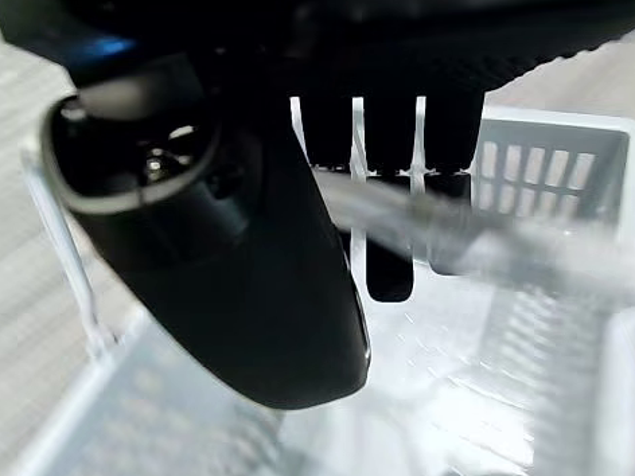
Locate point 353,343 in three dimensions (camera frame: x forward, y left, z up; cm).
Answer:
(8.3, -0.7, -2.1)

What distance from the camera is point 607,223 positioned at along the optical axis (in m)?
0.212

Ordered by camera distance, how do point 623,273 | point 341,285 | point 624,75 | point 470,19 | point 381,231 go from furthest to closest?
point 624,75
point 623,273
point 381,231
point 341,285
point 470,19

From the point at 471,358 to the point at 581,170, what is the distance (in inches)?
8.66

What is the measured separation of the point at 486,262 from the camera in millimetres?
126

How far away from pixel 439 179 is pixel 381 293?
43 millimetres

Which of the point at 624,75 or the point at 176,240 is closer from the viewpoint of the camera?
the point at 176,240

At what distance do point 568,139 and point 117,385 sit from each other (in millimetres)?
344

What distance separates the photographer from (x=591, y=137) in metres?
0.268

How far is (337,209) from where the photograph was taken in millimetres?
105

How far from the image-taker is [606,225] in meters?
0.209

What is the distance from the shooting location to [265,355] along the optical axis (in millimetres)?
74

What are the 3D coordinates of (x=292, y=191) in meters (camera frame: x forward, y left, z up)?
(0.065, 0.004, 0.007)

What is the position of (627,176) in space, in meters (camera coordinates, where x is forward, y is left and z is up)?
(0.228, -0.187, 0.037)

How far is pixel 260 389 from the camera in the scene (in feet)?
0.270

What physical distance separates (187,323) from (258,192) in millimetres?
25

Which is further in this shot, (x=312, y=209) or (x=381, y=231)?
(x=381, y=231)

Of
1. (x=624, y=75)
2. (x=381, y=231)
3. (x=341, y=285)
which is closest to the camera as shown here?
(x=341, y=285)

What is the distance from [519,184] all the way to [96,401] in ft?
1.106

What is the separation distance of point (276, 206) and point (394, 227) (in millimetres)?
49

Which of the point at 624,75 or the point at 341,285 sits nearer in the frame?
the point at 341,285

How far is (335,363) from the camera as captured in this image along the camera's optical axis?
0.263 ft

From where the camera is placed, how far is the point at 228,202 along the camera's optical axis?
58 millimetres
